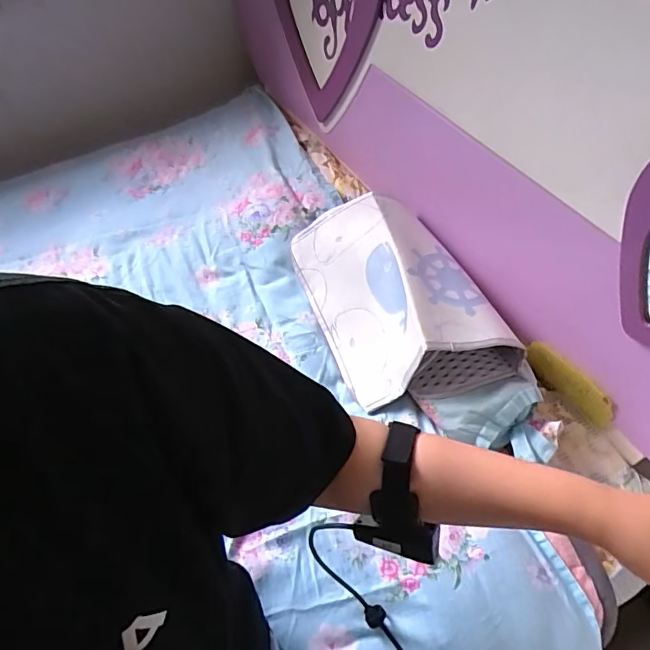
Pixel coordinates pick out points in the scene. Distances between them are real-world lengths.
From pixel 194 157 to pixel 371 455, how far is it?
3.169 feet

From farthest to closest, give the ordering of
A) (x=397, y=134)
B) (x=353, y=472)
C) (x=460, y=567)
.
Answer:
(x=397, y=134)
(x=460, y=567)
(x=353, y=472)

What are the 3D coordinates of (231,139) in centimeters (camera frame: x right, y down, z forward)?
(-21.5, -42.7, 113.7)

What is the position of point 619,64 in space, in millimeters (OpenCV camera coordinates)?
(451, -399, 758)

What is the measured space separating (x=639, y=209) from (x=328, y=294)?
432mm

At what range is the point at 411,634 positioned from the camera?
1.739ft

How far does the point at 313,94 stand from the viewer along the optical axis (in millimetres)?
1041

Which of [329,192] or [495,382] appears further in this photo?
[329,192]

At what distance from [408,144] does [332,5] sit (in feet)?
0.981

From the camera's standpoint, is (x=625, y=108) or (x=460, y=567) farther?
(x=625, y=108)

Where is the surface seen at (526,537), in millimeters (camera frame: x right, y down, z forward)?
(234, 246, 572)

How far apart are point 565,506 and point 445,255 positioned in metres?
0.453

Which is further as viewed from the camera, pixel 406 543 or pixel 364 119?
pixel 364 119

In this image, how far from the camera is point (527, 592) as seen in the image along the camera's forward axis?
538 mm

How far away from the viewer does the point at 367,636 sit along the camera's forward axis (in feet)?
1.777

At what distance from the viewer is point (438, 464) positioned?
0.371 metres

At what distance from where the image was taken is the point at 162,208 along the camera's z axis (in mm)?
1081

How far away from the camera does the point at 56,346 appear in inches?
7.65

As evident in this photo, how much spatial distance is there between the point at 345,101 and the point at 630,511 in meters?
0.847

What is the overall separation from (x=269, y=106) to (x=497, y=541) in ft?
3.547

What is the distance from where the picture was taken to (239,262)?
2.870ft

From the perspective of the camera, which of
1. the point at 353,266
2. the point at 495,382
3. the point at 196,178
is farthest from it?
the point at 196,178

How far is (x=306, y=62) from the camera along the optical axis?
3.316ft
